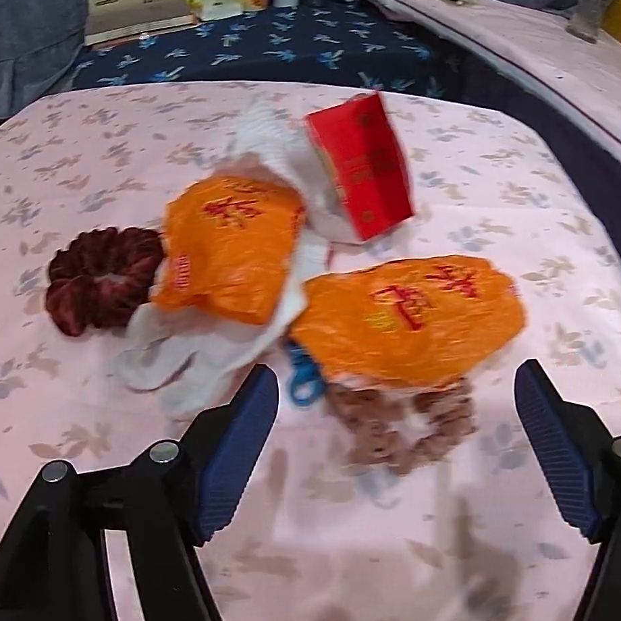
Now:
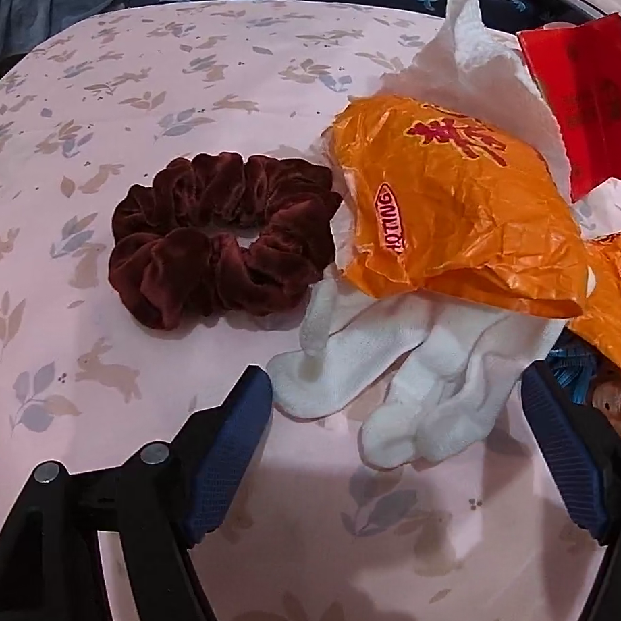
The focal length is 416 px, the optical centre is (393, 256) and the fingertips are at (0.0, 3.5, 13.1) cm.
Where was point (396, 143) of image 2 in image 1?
[193, 217]
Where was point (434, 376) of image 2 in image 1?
[212, 364]
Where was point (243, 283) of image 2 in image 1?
[111, 307]
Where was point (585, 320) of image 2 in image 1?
[301, 330]
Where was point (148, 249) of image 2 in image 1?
[64, 288]
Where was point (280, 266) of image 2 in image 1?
[130, 296]
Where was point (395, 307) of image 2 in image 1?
[193, 321]
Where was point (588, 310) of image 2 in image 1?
[303, 323]
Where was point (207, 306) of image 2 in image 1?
[98, 322]
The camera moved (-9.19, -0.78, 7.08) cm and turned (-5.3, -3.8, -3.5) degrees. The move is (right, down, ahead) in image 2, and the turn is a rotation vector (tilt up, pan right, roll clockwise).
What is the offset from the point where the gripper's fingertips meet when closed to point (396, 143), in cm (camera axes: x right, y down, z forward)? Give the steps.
Same point in image 1: (193, 217)
Lens distortion: too large to triangulate
Estimated depth ~ 13.3 cm
Right of the camera = (x - centre x) * depth / focal length = (396 - 393) * 13.3 / 416 = 0.1 cm
Down from the camera = (y - centre y) * depth / focal length = (143 - 256) * 13.3 / 416 = -3.6 cm
Offset = (right, down, depth) - fingertips = (0.1, -3.6, 13.3) - (0.0, 3.5, 13.1) = (0.1, -7.1, 0.2) cm
Between the fingers? no
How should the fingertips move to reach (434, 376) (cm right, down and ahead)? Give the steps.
Same point in image 1: (212, 364)
Lens distortion: too large to triangulate
Estimated depth ~ 12.4 cm
Right of the camera = (x - centre x) * depth / focal length = (434 - 393) * 12.4 / 416 = 1.2 cm
Down from the camera = (y - centre y) * depth / focal length = (376 - 256) * 12.4 / 416 = 3.6 cm
Offset = (right, down, depth) - fingertips = (1.2, 3.6, 12.4) - (0.0, 3.5, 13.1) = (1.2, 0.1, -0.7) cm
Between the fingers? yes
